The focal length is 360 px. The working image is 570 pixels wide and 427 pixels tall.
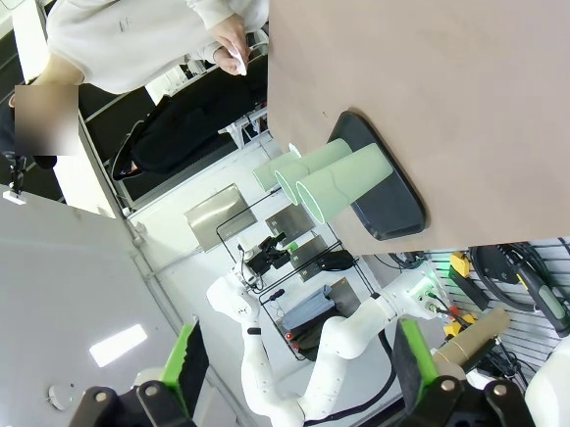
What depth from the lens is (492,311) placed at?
75.1 centimetres

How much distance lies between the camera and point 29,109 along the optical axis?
0.669m

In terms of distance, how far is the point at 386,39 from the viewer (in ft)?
1.355

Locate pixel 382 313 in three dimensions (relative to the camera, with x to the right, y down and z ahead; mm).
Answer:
(304, 313, 1055)

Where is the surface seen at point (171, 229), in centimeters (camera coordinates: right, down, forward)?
(-150.1, 20.4, 453.1)

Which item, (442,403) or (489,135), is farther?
(489,135)

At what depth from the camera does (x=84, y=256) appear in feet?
9.366

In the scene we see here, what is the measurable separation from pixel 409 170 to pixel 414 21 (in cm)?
27.0

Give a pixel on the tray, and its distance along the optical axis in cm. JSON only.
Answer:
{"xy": [393, 207], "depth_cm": 69.5}

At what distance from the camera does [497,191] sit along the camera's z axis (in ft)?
1.244

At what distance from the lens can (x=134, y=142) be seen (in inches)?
97.98

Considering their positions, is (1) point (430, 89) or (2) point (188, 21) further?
(2) point (188, 21)

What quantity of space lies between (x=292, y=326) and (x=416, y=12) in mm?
4085

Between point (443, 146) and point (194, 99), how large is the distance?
2.299 meters

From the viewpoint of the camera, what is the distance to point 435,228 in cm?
58.6

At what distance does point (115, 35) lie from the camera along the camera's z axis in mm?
713

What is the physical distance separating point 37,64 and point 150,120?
2148mm

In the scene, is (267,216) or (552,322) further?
(267,216)
